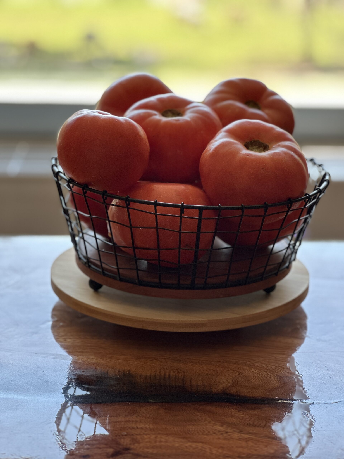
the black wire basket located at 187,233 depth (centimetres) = 62.9
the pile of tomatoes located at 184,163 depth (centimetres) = 67.4
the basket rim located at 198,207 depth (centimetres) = 60.0
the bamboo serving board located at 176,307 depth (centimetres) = 65.1
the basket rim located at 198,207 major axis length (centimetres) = 24.3
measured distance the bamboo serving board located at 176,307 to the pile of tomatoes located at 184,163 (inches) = 5.4
